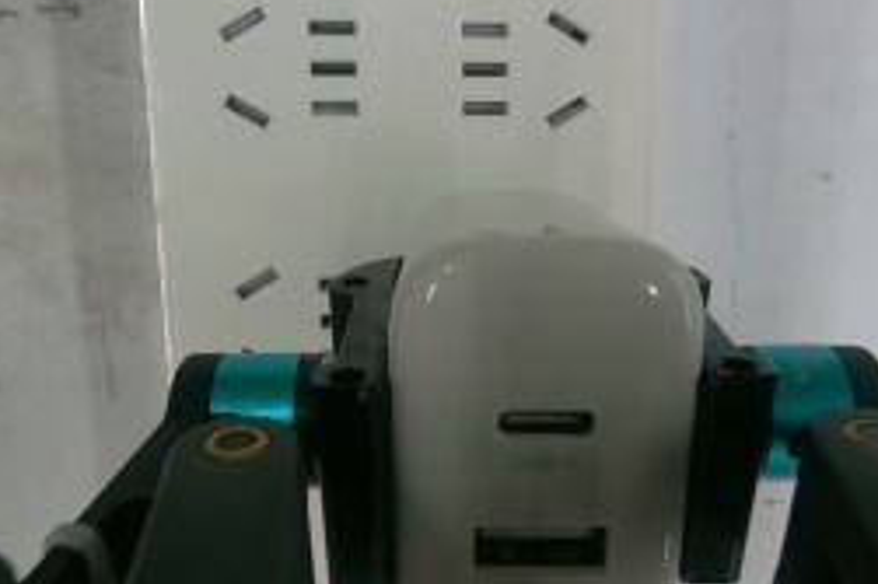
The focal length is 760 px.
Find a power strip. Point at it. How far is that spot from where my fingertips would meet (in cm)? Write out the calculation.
Where the fingertips would meet: at (510, 407), depth ≈ 11.2 cm
Power strip: at (383, 75), depth ≈ 12.6 cm
Forward = object depth − fingertip depth = 12.6 − 11.2 = 1.4 cm
Right of the fingertips ≈ -2.0 cm
Down from the fingertips ≈ -5.4 cm
Total distance = √(forward² + right² + down²) = √(1.4² + (-2.0)² + (-5.4)²) = 5.9 cm
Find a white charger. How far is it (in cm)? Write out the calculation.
Pixel: (547, 312)
Edges: (397, 447), (687, 447)
Apparent size = 687 − 397 = 290 px
True size ≈ 3.3 cm
Distance from the camera = focal length × true size / apparent size = 760 × 3.3 / 290 = 8.6 cm
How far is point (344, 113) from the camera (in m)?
0.127
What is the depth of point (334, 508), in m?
0.089
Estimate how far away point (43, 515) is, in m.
0.163
